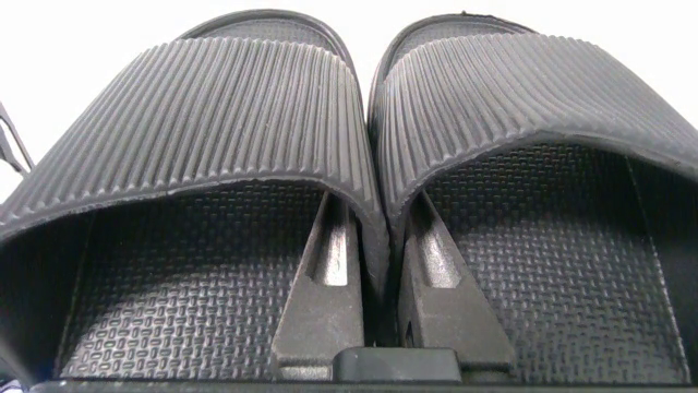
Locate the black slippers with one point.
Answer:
(262, 120)

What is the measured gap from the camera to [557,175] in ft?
0.380
